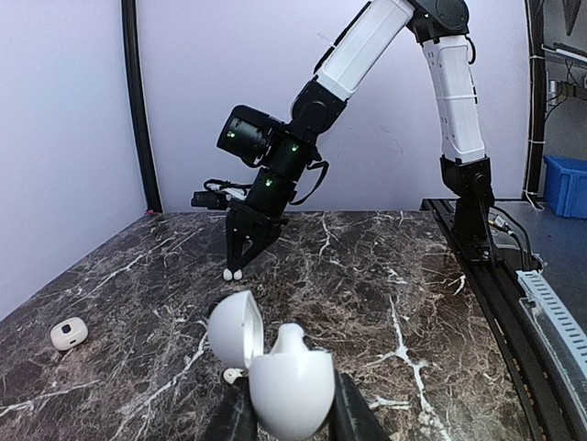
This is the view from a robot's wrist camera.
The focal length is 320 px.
How far are the surface at (385, 248) and the surface at (537, 381) from each other? Report lengths in m. A rough figure will do.
Answer:
0.32
What distance is the surface at (173, 122) from the camera at? Report lengths in m. A rough figure will do.
Answer:
0.77
Can you see whether the surface at (142, 107) or the surface at (332, 401) is farther from the camera?
Answer:
surface at (142, 107)
From where this photo was taken, how far away is the surface at (385, 248)? Report lengths in m. A rough figure will do.
Answer:
0.50
What is the true 3D distance from the surface at (142, 107) to the surface at (101, 146)? Report lengths in m. A rough figure will do.
Answer:
0.18
0.1 m: is the surface at (537, 381) farther than that from the camera?
Answer:
Yes
From the viewpoint of this shot, is the surface at (101, 146) under 0.3 m away?
Answer:
No
